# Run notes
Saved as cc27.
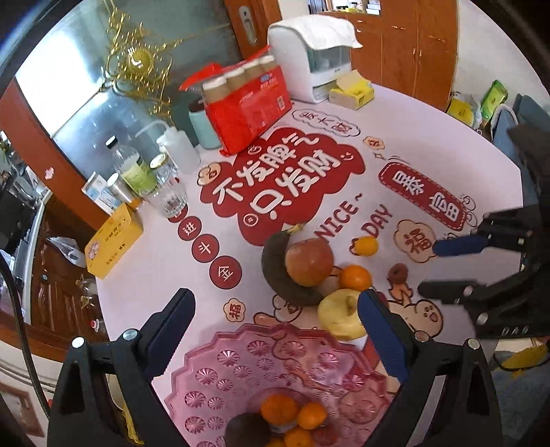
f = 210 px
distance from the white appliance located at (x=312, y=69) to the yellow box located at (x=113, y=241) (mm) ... 687
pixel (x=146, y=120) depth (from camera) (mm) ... 455
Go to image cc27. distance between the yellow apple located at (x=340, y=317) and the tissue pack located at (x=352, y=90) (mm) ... 616
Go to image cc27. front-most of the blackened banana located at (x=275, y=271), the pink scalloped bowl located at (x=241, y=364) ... pink scalloped bowl
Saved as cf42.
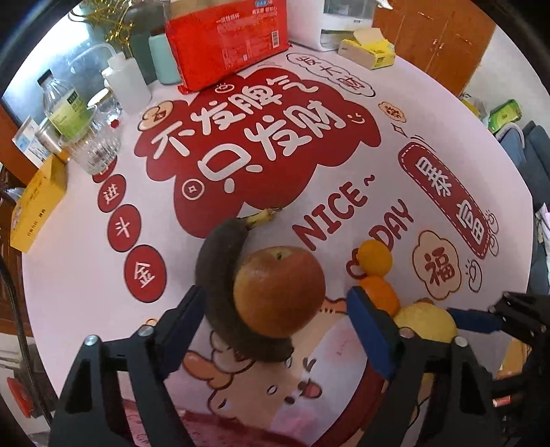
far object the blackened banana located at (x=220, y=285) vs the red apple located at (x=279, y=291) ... blackened banana
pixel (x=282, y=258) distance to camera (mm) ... 140
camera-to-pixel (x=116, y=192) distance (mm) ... 224
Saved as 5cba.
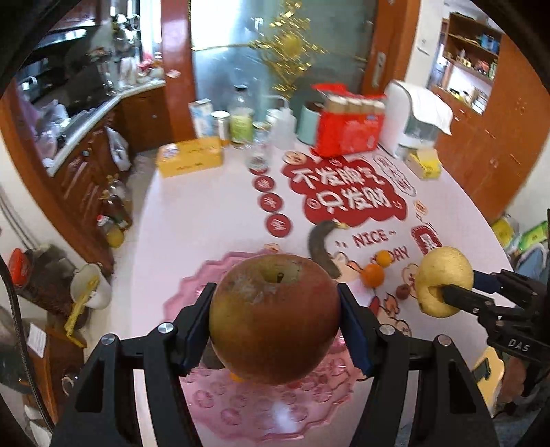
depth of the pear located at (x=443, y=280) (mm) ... 143
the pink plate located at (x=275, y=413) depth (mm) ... 203
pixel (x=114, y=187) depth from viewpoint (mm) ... 1180
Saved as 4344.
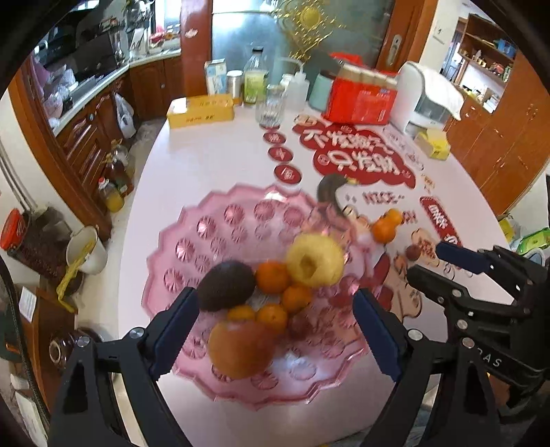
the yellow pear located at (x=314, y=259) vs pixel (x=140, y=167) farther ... pixel (x=140, y=167)
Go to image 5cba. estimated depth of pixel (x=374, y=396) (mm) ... 43
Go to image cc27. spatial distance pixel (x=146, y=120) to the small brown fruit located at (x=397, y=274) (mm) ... 680
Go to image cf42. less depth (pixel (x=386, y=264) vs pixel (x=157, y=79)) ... pixel (x=386, y=264)
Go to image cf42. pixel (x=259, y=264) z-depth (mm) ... 137
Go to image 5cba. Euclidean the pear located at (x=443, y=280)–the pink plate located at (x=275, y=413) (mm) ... 253
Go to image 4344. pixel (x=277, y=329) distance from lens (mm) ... 225
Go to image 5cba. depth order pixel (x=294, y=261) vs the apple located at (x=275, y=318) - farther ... pixel (x=294, y=261)
